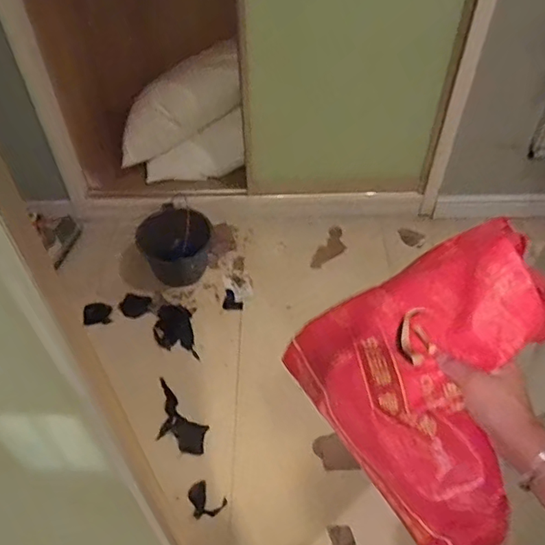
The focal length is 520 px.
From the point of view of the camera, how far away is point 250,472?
139.4cm

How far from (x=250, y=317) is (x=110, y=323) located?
1.587ft

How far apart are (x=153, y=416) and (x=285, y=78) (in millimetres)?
1237

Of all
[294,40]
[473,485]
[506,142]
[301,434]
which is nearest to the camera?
[473,485]

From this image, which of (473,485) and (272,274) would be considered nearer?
(473,485)

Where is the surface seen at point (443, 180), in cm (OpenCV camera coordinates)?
(58.1, -30.8, 187.6)

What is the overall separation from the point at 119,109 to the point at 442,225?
4.206 feet

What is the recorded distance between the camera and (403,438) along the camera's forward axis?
0.545 meters

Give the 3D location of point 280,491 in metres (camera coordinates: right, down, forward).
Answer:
(0.021, 0.589, 1.356)

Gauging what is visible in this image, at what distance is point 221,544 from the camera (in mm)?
1270

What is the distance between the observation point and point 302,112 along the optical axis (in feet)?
6.307

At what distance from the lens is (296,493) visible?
4.429ft

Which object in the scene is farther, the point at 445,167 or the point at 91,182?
the point at 91,182

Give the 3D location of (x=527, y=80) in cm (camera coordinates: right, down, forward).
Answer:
(71.6, -53.6, 158.8)

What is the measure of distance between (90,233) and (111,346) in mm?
563

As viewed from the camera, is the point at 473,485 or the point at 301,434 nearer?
the point at 473,485

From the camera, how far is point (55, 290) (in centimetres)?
179.7

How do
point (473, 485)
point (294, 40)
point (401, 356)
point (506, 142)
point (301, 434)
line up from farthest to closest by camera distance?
point (294, 40), point (506, 142), point (301, 434), point (401, 356), point (473, 485)

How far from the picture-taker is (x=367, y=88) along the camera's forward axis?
1.820 metres

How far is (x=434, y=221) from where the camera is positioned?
6.436 feet

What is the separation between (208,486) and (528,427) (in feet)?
3.559

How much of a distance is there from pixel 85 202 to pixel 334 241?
96.9cm

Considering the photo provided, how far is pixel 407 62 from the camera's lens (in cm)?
171.4
